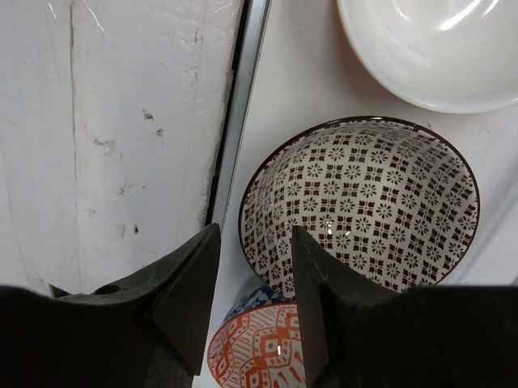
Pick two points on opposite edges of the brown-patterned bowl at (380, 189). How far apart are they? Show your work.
Real size ≈ 11.2 cm
Edges: (239, 212), (478, 198)
Apparent size = √((478 - 239)² + (212 - 198)²) = 239 px
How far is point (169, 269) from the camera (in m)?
0.091
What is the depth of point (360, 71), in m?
0.179
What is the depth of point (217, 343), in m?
0.222
